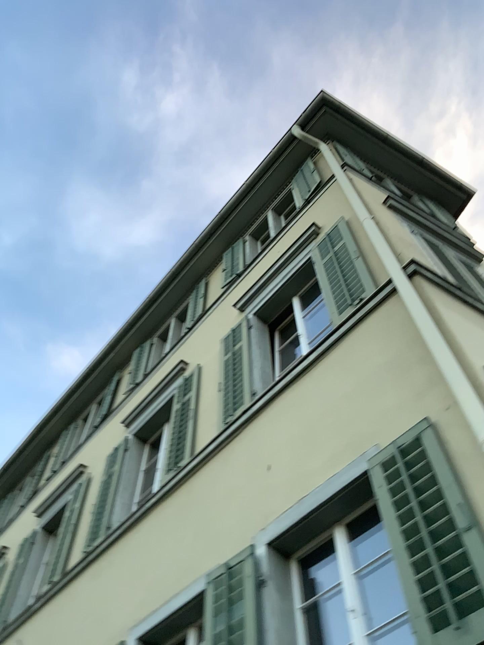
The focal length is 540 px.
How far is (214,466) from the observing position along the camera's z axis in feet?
16.2

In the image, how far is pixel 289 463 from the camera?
13.0 feet

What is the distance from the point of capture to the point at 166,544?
178 inches

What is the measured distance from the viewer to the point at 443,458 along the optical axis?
2.82 metres

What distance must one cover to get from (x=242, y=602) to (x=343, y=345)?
6.62ft

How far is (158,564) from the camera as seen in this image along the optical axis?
442 cm

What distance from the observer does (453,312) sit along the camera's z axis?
3633 millimetres

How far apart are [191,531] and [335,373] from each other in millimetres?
1787

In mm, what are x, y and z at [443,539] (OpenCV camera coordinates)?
(941, 1034, 2500)

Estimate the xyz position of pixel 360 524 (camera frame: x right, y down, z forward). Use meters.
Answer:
(0.83, 1.44, 3.73)

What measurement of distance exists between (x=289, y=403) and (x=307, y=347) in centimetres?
54

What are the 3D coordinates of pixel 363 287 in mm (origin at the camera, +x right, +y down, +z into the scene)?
(1045, -251, 4609)

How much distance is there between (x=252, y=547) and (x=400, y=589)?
128 centimetres

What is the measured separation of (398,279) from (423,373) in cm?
95

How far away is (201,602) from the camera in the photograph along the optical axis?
402 cm

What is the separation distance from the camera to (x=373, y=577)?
3924mm

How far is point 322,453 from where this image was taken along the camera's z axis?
3736 millimetres
